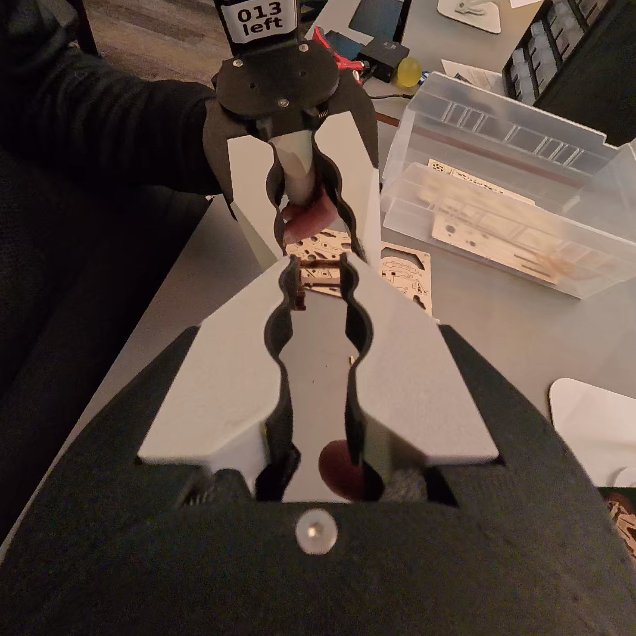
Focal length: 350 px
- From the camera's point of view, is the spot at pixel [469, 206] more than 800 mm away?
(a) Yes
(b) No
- b
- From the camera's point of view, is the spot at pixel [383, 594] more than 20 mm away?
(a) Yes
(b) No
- a
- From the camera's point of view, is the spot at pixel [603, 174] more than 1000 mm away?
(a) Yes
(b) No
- b
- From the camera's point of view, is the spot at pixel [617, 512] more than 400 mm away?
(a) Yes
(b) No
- b
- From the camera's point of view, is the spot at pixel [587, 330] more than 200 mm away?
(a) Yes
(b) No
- a
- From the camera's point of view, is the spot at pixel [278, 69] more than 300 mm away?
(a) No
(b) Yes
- a
